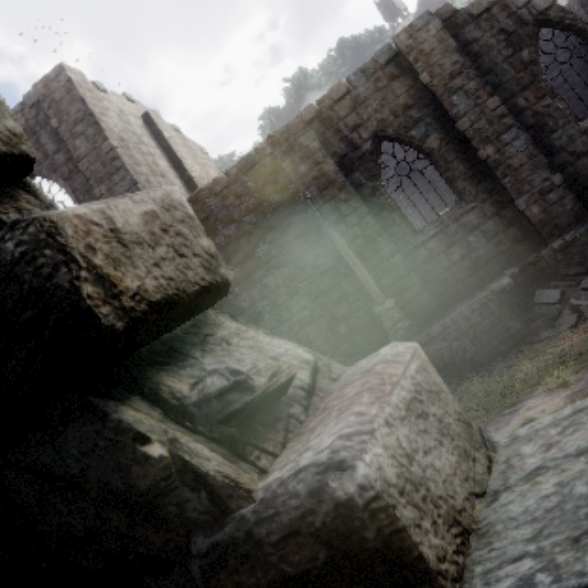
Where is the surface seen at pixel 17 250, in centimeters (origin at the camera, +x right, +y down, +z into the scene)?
(-76, -12, 166)

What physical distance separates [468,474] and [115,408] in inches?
40.8

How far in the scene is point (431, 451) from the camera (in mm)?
1751

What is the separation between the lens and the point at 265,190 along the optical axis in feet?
58.1

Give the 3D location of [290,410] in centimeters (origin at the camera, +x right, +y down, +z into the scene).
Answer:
(-1, 36, 197)

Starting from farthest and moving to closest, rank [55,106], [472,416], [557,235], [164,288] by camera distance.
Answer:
1. [55,106]
2. [557,235]
3. [472,416]
4. [164,288]

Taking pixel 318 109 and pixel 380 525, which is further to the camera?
pixel 318 109

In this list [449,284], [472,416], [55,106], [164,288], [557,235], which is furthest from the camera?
[55,106]

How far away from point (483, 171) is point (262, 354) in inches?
615

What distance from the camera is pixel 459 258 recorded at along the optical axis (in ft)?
55.4

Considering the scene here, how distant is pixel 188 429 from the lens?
1743 millimetres

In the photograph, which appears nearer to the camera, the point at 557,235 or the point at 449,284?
the point at 557,235

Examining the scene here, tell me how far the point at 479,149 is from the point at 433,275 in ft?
12.2

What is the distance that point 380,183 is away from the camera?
1722 centimetres

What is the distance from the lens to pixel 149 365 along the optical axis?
76.9 inches

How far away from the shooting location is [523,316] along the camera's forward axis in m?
15.2

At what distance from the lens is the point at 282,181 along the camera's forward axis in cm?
1756

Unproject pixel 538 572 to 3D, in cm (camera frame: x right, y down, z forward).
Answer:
(53, 59, 142)

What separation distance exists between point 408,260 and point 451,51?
19.5 ft

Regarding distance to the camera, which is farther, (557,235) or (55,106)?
(55,106)

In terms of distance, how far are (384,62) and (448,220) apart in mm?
4848

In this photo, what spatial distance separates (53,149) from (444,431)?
768 inches

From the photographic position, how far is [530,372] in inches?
502
